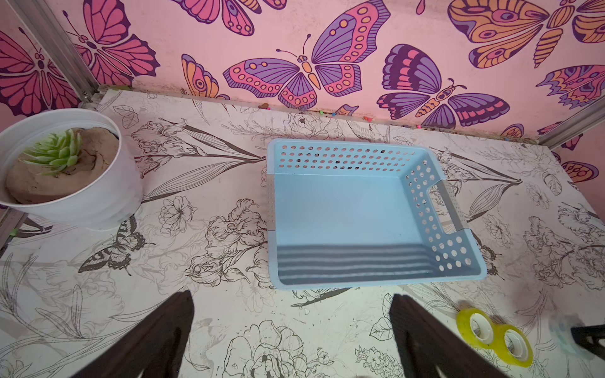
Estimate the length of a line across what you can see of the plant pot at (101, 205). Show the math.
Real size ≈ 13.8 cm
Opposite edges: (71, 108), (71, 224)
Apparent size = 224 − 108 = 116 px
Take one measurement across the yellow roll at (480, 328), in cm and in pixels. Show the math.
Real size ≈ 5.3 cm
Opposite edges: (458, 328), (494, 328)
Apparent size = 494 − 458 = 36 px
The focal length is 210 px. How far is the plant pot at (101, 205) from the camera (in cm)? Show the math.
Distance = focal length × real size ÷ apparent size = 210 × 13.8 ÷ 116 = 25.0 cm
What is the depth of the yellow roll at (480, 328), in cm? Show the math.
Distance = focal length × real size ÷ apparent size = 210 × 5.3 ÷ 36 = 30.9 cm
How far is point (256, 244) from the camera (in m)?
0.34
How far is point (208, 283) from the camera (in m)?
0.30
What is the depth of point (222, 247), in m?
0.33
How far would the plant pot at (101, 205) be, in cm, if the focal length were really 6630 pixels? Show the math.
Distance = focal length × real size ÷ apparent size = 6630 × 13.8 ÷ 116 = 788.7 cm
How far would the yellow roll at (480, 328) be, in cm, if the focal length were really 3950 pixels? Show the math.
Distance = focal length × real size ÷ apparent size = 3950 × 5.3 ÷ 36 = 581.5 cm
